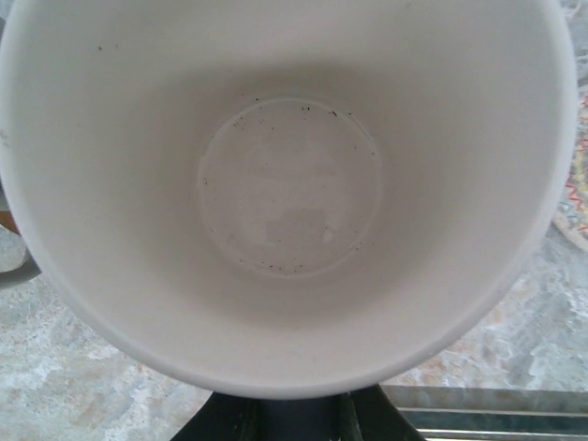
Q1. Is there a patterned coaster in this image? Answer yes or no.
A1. yes

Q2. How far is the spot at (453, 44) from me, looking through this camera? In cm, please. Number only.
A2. 7.2

